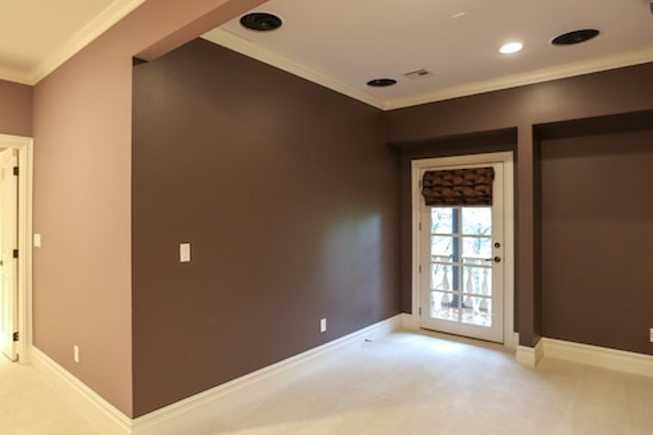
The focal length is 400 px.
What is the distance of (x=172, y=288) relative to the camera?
8.47ft

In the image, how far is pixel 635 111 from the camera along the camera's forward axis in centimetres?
365

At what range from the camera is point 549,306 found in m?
4.34

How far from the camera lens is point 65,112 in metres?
3.04

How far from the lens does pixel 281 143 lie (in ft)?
11.2

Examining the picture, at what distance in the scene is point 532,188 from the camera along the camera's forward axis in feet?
13.3

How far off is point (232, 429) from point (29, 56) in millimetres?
3311

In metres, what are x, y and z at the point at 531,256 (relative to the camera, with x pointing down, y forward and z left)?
(0.37, 4.06, -1.95)

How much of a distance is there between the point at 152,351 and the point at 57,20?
90.9 inches

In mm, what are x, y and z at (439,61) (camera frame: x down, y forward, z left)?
(-1359, 3616, -971)

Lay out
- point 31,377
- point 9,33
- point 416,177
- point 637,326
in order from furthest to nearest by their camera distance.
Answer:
point 416,177 > point 637,326 > point 31,377 > point 9,33

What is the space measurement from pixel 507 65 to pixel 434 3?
148 centimetres

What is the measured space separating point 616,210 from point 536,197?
26.2 inches

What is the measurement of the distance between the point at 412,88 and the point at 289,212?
200 centimetres

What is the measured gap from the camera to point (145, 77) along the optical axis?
244 cm

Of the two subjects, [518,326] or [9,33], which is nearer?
[9,33]

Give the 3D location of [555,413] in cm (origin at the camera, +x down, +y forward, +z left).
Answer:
(141, 306, -163)

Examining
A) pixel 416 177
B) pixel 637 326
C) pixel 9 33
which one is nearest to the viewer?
pixel 9 33

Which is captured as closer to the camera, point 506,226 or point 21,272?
point 21,272

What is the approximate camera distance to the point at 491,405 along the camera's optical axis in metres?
3.14

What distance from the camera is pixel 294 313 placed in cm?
353

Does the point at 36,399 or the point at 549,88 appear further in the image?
the point at 549,88

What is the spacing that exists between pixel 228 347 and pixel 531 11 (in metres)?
3.12
